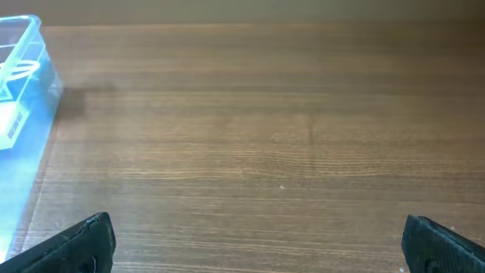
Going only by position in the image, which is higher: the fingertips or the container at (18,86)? The container at (18,86)
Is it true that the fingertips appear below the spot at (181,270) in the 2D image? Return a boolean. False
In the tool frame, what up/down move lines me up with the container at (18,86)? Down by 1.4 inches
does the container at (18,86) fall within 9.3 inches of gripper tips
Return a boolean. False
